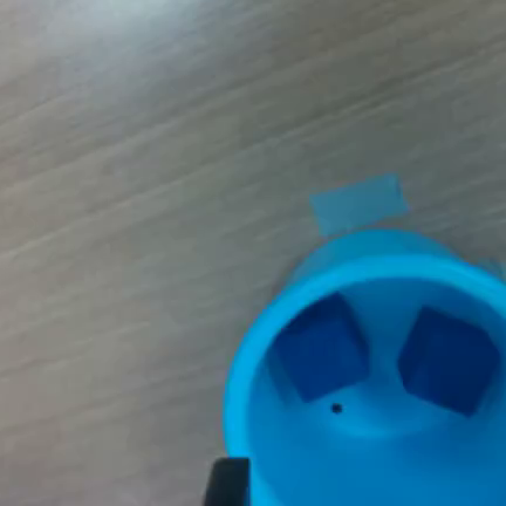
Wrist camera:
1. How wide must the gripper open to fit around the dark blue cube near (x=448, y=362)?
3.3 cm
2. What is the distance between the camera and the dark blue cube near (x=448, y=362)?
24.9 cm
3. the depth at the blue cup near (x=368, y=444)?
27.6 cm
